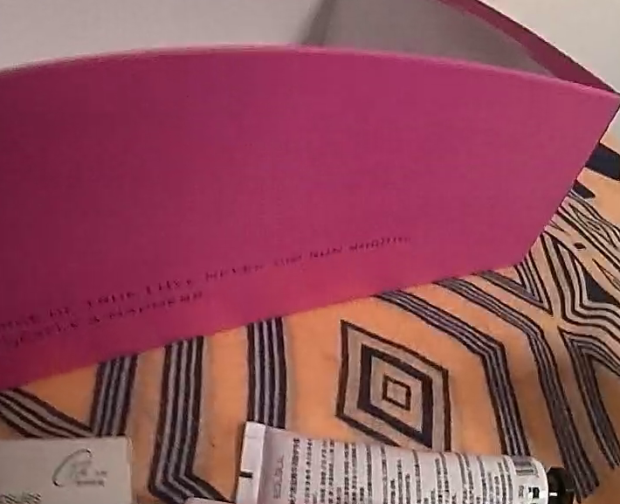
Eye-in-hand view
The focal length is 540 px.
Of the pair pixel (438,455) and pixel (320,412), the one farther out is pixel (320,412).
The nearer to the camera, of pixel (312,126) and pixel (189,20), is pixel (312,126).
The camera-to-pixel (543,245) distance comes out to 11 inches.
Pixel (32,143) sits 4 inches from the camera.
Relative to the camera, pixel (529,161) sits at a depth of 8 inches.
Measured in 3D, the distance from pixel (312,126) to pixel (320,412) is 4 inches.
